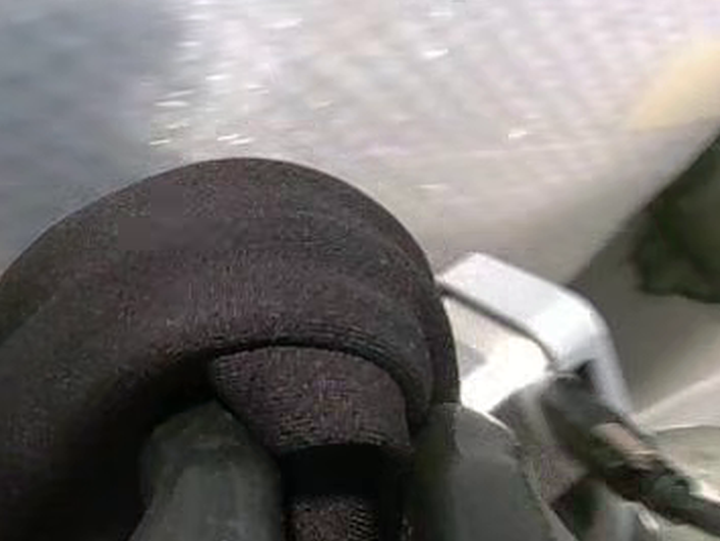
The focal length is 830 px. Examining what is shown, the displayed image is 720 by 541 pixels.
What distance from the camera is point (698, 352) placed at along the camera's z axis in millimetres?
552

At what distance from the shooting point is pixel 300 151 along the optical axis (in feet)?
0.671

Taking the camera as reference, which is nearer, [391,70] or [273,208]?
[273,208]

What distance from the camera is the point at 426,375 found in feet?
0.301

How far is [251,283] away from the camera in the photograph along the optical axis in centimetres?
8.6

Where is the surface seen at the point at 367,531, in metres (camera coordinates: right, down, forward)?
(0.001, 0.026, 0.081)

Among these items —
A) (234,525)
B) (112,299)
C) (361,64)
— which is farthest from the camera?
(361,64)

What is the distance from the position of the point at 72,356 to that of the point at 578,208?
268mm

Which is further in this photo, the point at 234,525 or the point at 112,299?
the point at 112,299

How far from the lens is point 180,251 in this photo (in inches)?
3.56

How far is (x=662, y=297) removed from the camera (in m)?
0.568

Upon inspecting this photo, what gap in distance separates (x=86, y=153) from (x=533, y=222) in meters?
0.184

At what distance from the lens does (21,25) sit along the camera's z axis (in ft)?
0.469

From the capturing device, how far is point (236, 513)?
68mm

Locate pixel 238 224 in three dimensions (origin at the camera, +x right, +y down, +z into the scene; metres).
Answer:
(-0.014, -0.005, 0.093)

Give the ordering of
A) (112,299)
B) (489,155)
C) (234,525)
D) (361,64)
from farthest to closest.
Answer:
(489,155), (361,64), (112,299), (234,525)

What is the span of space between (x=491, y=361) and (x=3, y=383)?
0.086 metres

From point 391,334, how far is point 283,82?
11.1cm

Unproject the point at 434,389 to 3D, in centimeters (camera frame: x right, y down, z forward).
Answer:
(0.8, 1.4, 9.6)

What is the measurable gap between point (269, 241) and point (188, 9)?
0.087 m

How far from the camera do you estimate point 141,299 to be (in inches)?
3.43

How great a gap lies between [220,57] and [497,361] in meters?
0.083

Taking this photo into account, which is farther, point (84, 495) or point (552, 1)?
point (552, 1)
